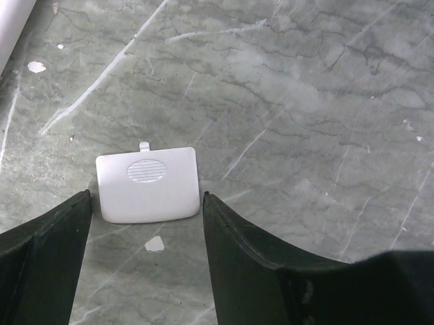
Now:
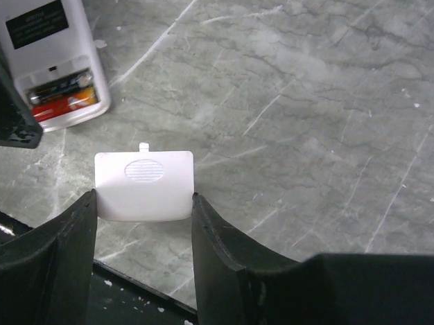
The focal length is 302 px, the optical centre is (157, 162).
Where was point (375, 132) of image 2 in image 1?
[374, 170]
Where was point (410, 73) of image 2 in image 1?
[412, 102]
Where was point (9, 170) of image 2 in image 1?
out of view
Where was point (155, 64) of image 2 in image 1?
[110, 93]
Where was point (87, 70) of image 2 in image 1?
moved
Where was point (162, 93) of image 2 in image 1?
[121, 130]
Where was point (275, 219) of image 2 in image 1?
hidden
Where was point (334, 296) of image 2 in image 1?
on the gripper
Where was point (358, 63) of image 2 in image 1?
[355, 90]
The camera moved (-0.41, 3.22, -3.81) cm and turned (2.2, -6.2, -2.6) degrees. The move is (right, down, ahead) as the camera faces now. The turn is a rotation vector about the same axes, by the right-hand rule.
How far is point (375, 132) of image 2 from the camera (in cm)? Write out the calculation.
Same point in image 1: (374, 170)
Lens distortion: small
Without the rotation = (374, 170) rotated by (-2.2, 6.2, 2.6) degrees = (428, 194)
Parallax in y = 194 − 132 = 62 px
Pixels from centre = 194 − 162 = 32 px
Depth = (focal length × move down − pixels from centre × move ahead) / parallax = (302 × 3.22 − 32 × (-3.81)) / 62 = (972.44 − (-121.92)) / 62 = 1094.36 / 62 = 17.7 cm
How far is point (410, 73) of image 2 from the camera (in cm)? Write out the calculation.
Same point in image 1: (412, 102)
Lens distortion: small
Without the rotation = (412, 102) rotated by (-2.2, 6.2, 2.6) degrees = (474, 122)
Parallax in x = 474 − 410 = 64 px
Pixels from centre = 474 − 157 = 317 px
Depth = (focal length × move right − pixels from centre × move ahead) / parallax = (302 × (-0.41) − 317 × (-3.81)) / 64 = (-123.82 − (-1207.77)) / 64 = 1083.95 / 64 = 16.9 cm
